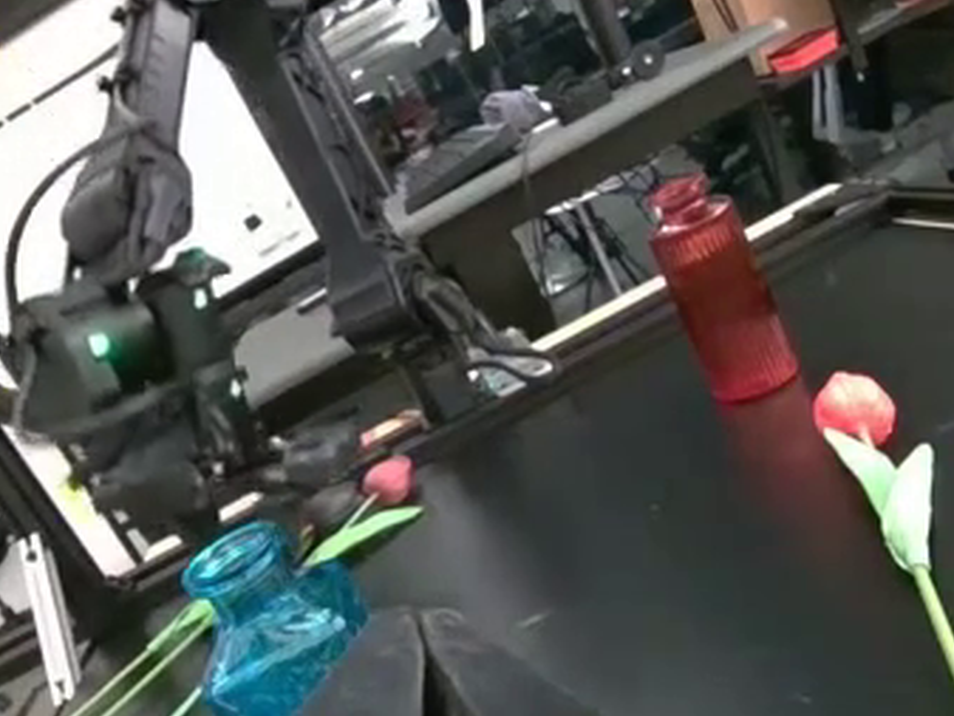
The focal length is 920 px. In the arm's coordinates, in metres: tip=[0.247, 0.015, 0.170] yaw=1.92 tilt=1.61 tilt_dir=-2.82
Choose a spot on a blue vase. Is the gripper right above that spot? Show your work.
Blue vase: pixel (290, 615)
Where the gripper would land: below the picture
Error right in the picture ≈ -0.082 m
Error up in the picture ≈ 0.250 m
Picture right, in the arm's axes = (cos(yaw), sin(yaw)) = (cos(1.92), sin(1.92)) = (-0.342, 0.940)
Picture up, in the arm's axes = (-sin(yaw), cos(yaw)) = (-0.940, -0.342)
Move = error right × picture right + error up × picture up = -0.082 × (-0.342, 0.940) + 0.250 × (-0.940, -0.342) = (-0.207, -0.163) m
Goal = tip + move = (0.247, 0.015) + (-0.207, -0.163) = (0.040, -0.148) m
Length of the move = √((-0.207)² + (-0.163)²) = 0.263 m
Lined up (within 0.02 m)? 0.263 ≥ 0.02, so no
